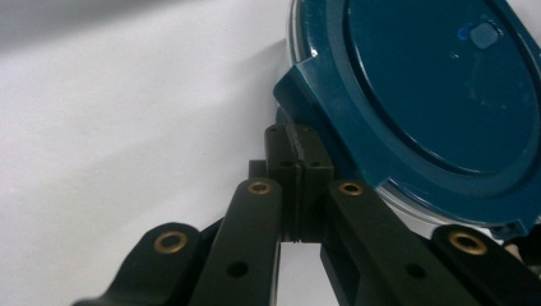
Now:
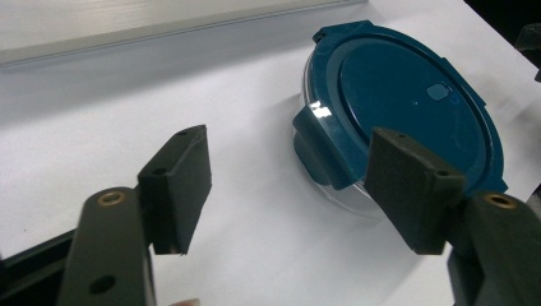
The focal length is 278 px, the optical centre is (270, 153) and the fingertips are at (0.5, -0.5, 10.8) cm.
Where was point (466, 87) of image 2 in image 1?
[519, 28]
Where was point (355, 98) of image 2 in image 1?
[368, 48]
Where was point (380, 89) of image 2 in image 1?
[406, 34]
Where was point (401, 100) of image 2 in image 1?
[434, 50]
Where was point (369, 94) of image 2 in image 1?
[390, 43]
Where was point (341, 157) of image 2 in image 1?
[349, 151]
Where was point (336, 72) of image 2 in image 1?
[341, 7]
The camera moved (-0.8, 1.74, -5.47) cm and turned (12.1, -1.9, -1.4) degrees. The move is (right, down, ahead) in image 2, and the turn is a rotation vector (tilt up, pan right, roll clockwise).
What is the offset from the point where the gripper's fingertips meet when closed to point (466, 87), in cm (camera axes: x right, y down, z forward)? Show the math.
In image 1: (519, 28)
Lens distortion: small
Corrected for the turn = (519, 28) rotated by (-12.1, 1.9, 1.4) degrees = (521, 97)
Parallax in x = 521 - 466 = 55 px
Pixels from centre = 521 - 270 = 251 px
Depth = (focal length * move right - pixels from centre * move ahead) / parallax = (278 * (-0.8) - 251 * (-5.47)) / 55 = (-222.4 - (-1372.97)) / 55 = 1150.57 / 55 = 20.9 cm
Right of the camera ~ 14.9 cm
Down from the camera ~ -5.0 cm
Offset = (right, down, depth) - fingertips = (14.9, -5.0, 20.9) - (0.5, -0.5, 10.8) = (14.4, -4.5, 10.1) cm
Between the fingers? no
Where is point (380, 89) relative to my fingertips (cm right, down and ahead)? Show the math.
In image 1: (406, 34)
Lens distortion: small
Corrected for the turn = (406, 34) rotated by (-12.1, 1.9, 1.4) degrees = (411, 100)
Parallax in x = 411 - 380 = 31 px
Pixels from centre = 411 - 270 = 141 px
Depth = (focal length * move right - pixels from centre * move ahead) / parallax = (278 * (-0.8) - 141 * (-5.47)) / 31 = (-222.4 - (-771.27)) / 31 = 548.87 / 31 = 17.7 cm
Right of the camera = (x - centre x) * depth / focal length = (380 - 270) * 17.7 / 278 = 7.0 cm
Down from the camera = (y - centre y) * depth / focal length = (89 - 153) * 17.7 / 278 = -4.1 cm
Offset = (right, down, depth) - fingertips = (7.0, -4.1, 17.7) - (0.5, -0.5, 10.8) = (6.5, -3.6, 6.9) cm
Between the fingers? no
